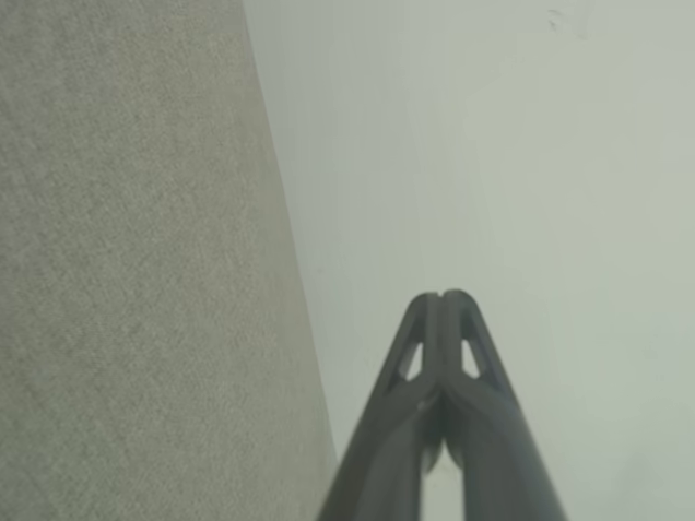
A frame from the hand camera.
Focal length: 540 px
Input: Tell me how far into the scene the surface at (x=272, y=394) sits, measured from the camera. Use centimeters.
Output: Approx. 39.0 cm.
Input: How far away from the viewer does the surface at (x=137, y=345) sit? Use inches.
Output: Approx. 9.8 in.
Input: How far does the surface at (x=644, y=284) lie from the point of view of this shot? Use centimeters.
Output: Approx. 65.7 cm.
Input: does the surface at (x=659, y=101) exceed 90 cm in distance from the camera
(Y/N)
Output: N.
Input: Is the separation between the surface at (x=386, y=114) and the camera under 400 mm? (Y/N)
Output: N.
